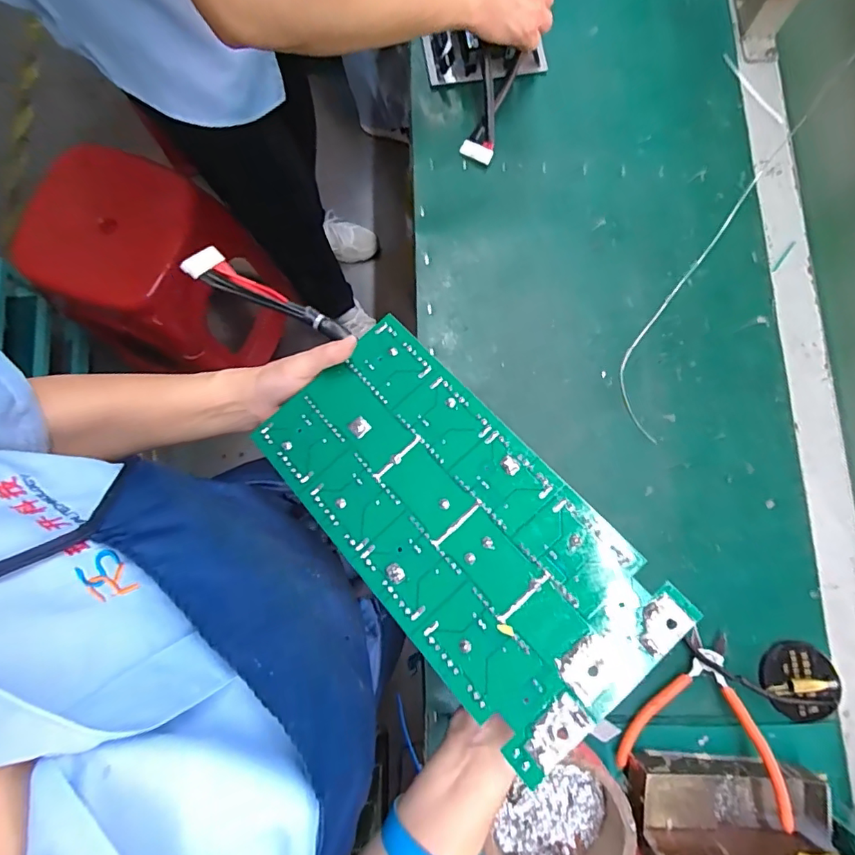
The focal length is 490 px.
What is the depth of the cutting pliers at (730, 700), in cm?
44.1
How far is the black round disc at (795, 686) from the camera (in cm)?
45.7
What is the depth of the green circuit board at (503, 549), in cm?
32.3
